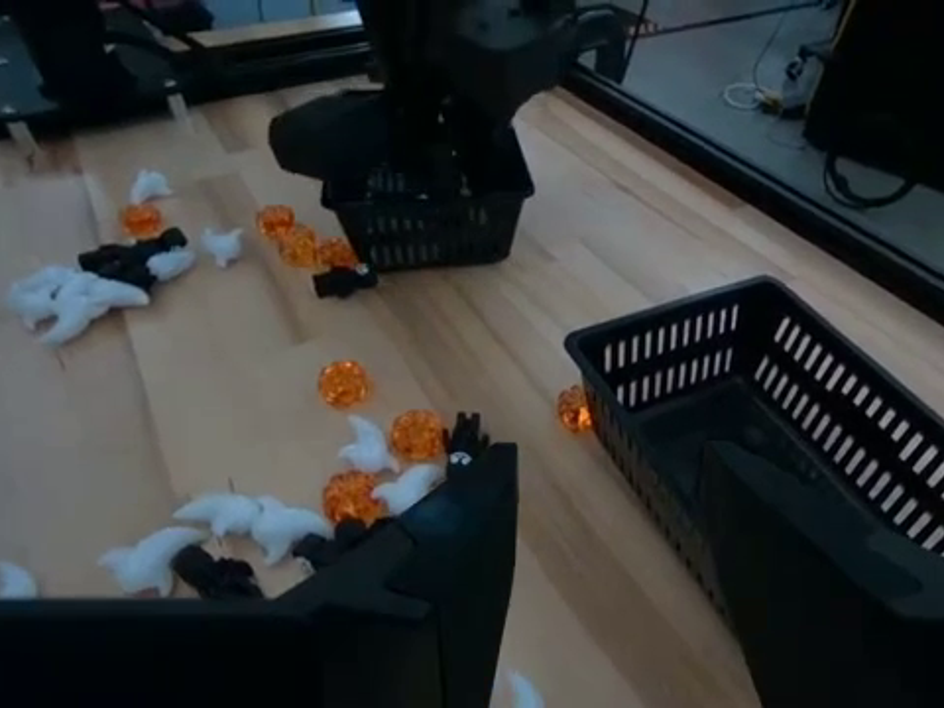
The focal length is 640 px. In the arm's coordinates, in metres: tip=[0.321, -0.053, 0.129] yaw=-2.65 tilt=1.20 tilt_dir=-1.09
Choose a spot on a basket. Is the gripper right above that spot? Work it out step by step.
Basket: pixel (718, 366)
Going straight down, the gripper lands: below the picture
Offset right in the picture ≈ 0.073 m
Offset up in the picture ≈ 0.162 m
Picture right, in the arm's axes = (cos(yaw), sin(yaw)) = (cos(-2.65), sin(-2.65)) = (-0.882, -0.472)
Picture up, in the arm's axes = (-sin(yaw), cos(yaw)) = (0.472, -0.882)
Move = offset right × picture right + offset up × picture up = 0.073 × (-0.882, -0.472) + 0.162 × (0.472, -0.882) = (0.012, -0.177) m
Goal = tip + move = (0.321, -0.053) + (0.012, -0.177) = (0.333, -0.230) m
Length of the move = √(0.012² + (-0.177)²) = 0.177 m
Lined up (within 0.02 m)? 0.177 ≥ 0.02, so no
